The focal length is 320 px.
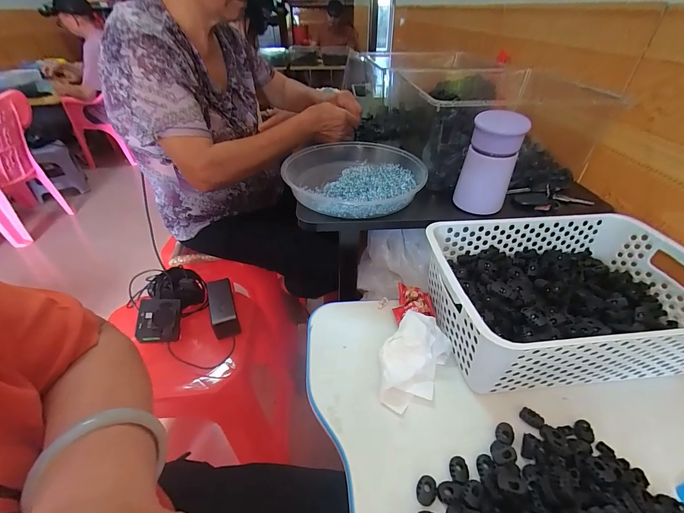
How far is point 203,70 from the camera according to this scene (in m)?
0.683

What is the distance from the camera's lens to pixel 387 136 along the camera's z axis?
82.6 centimetres

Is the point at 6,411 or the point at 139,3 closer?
the point at 6,411

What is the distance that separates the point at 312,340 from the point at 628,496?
337 millimetres

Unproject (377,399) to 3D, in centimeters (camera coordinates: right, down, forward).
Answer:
(3.9, 16.1, 35.6)

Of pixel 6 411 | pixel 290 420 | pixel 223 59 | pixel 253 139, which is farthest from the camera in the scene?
pixel 290 420

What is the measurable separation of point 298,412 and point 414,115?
979mm

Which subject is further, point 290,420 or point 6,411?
point 290,420

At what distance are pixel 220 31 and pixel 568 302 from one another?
3.215 feet

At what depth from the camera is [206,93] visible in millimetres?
687

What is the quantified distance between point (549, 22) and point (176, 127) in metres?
1.017

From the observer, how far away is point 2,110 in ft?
5.951

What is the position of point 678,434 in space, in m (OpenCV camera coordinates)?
(0.356, 0.189, 0.336)

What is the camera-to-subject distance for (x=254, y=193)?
0.758m

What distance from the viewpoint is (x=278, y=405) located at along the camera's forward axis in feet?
3.366

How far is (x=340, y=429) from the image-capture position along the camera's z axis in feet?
1.118

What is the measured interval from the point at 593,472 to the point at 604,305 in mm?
205

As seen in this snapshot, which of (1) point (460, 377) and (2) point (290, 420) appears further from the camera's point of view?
(2) point (290, 420)

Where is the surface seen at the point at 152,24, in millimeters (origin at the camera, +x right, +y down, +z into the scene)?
(-359, -440, 601)

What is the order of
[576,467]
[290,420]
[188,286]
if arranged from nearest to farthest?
[576,467], [188,286], [290,420]

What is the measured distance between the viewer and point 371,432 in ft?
1.099

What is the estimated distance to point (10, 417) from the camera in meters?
0.197

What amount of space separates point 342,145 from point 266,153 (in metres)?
0.152
